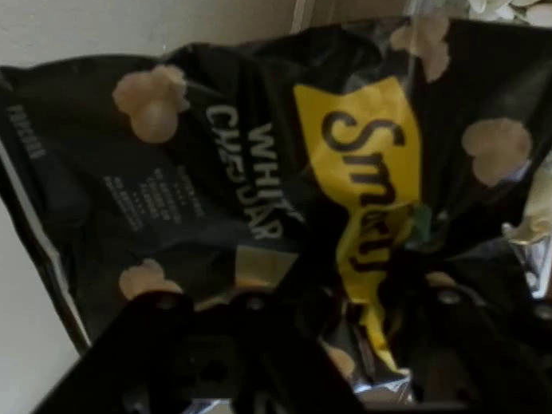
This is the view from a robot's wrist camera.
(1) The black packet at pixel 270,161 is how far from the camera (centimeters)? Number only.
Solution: 13.2
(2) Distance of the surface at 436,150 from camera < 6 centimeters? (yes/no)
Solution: no
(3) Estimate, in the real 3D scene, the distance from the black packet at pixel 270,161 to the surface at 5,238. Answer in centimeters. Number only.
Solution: 76.0
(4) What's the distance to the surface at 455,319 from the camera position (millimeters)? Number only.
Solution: 116
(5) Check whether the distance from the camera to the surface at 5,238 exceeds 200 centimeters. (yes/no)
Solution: no
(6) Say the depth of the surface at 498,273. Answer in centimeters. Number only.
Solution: 14.1
